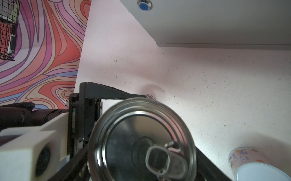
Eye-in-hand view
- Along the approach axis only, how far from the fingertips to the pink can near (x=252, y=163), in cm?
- 4 cm.
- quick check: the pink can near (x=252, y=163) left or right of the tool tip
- Right.
